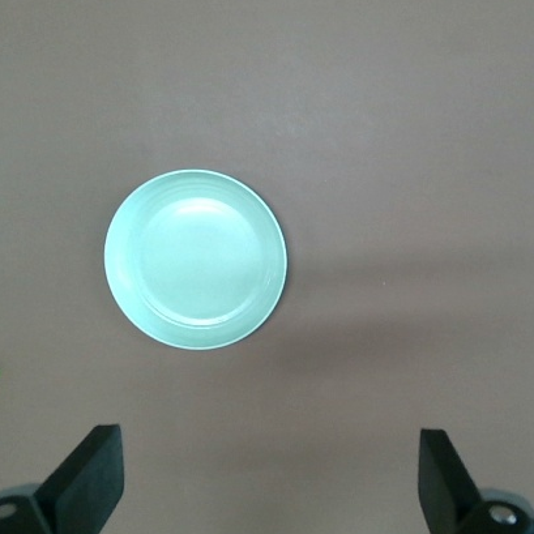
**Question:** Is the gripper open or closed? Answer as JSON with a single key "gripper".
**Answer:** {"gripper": "open"}

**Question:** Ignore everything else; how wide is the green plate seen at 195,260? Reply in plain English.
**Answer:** To fit around the green plate seen at 195,260, the fingers should spread 7.9 inches.

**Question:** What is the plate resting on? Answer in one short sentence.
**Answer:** The plate is resting on a plain greyish-brown surface.

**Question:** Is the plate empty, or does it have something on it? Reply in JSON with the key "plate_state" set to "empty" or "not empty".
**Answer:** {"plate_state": "empty"}

